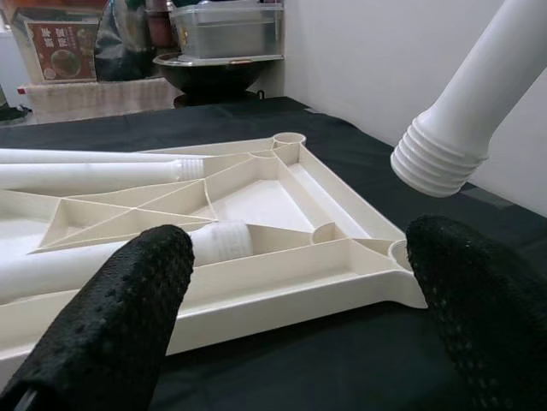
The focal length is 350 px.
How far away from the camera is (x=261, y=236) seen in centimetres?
32.8

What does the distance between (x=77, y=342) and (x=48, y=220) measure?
39.3 cm

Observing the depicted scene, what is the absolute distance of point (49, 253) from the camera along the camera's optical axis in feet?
0.831

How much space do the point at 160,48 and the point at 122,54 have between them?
0.479ft

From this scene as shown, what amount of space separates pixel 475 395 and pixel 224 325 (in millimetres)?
190

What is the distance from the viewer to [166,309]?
0.267 feet

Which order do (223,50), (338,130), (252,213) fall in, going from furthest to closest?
(223,50) > (338,130) > (252,213)

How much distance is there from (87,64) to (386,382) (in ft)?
4.198

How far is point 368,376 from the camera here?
231 mm

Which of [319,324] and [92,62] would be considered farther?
[92,62]

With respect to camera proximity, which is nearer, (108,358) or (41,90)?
(108,358)

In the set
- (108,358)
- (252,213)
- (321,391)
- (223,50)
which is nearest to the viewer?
(108,358)

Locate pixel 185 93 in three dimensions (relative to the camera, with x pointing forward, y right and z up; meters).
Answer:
(1.052, -0.276, 0.333)

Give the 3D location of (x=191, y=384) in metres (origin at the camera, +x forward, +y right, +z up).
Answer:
(0.222, -0.055, -0.115)

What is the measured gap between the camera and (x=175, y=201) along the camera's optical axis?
0.385m

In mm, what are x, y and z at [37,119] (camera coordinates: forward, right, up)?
(1120, -778, 273)

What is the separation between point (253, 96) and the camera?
1072mm

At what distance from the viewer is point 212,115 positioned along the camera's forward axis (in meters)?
0.808

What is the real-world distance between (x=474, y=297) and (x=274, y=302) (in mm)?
185

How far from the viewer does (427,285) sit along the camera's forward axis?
0.089m

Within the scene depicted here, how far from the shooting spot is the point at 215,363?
236mm

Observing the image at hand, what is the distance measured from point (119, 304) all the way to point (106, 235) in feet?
0.931

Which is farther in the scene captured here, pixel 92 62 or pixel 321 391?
pixel 92 62
